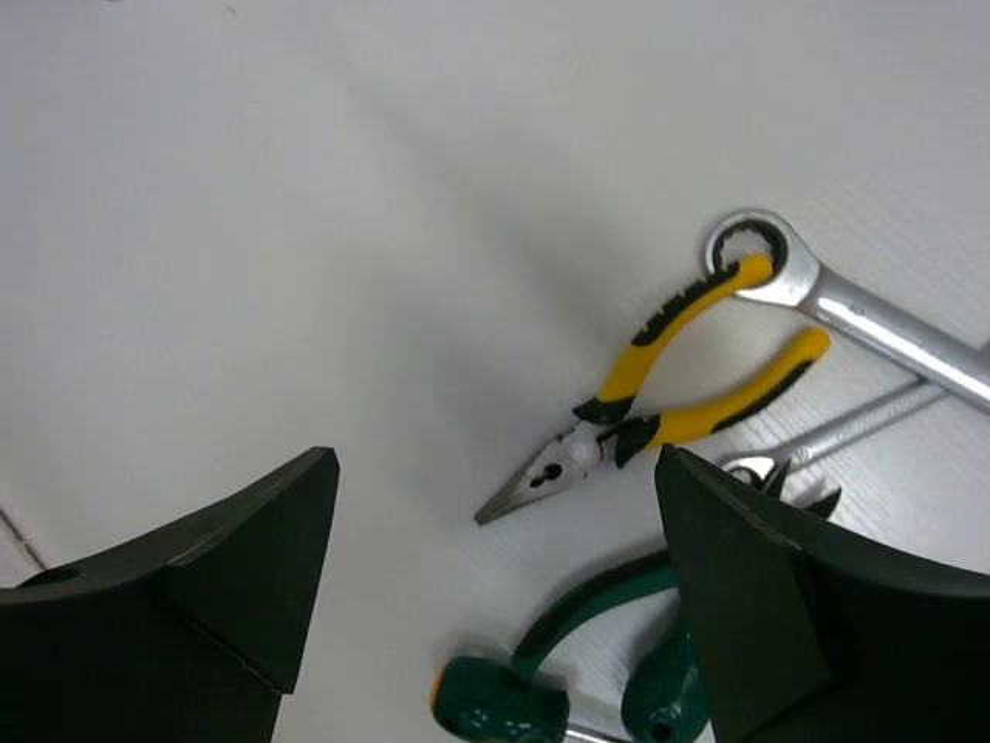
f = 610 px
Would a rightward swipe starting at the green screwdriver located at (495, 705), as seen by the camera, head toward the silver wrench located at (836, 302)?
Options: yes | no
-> yes
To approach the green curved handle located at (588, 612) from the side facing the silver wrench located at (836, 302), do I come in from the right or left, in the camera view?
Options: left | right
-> right
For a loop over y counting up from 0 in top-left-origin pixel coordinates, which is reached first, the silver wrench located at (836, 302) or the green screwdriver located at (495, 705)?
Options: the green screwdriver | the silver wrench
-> the silver wrench
